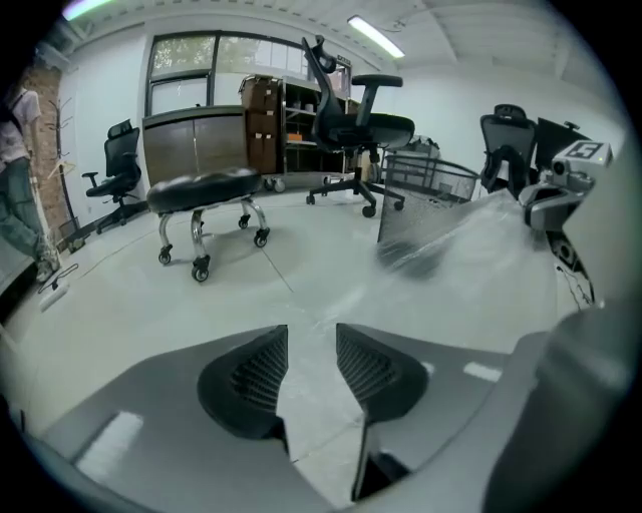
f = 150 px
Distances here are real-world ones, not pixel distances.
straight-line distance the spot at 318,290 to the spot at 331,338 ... 11.0 cm
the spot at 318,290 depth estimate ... 31.2 cm
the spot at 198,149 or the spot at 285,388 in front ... The spot at 285,388
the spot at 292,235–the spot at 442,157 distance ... 326.0 cm
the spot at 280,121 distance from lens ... 102.4 cm
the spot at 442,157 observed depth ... 199.7 cm
